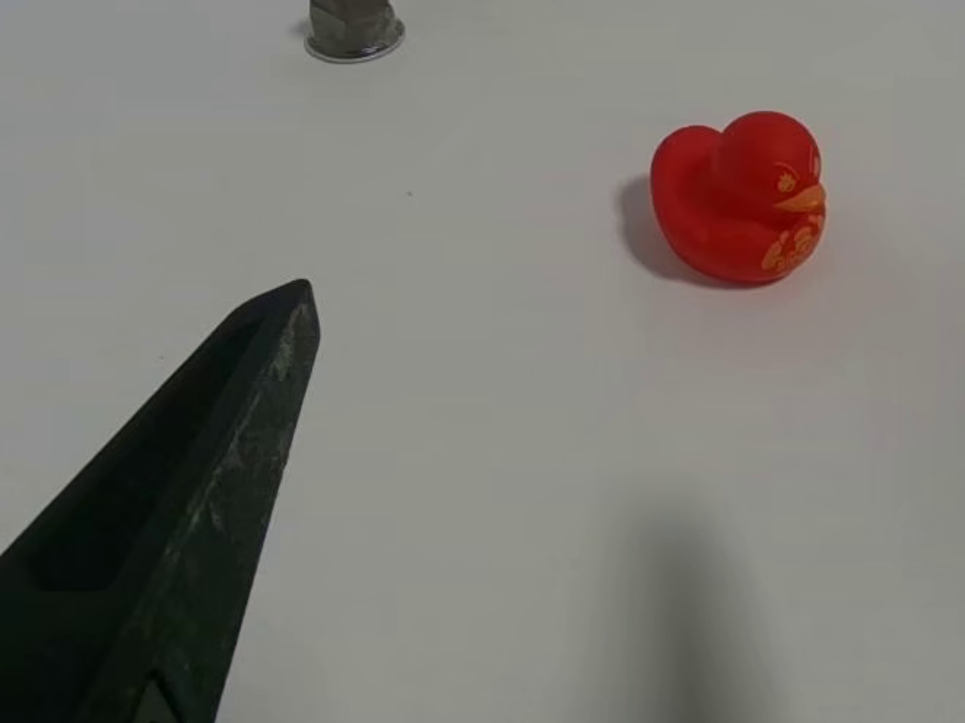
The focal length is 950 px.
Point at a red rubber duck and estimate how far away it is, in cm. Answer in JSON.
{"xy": [736, 193], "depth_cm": 23.4}
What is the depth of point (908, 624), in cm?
18.6
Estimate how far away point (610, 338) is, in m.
0.24
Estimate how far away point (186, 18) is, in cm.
36.9
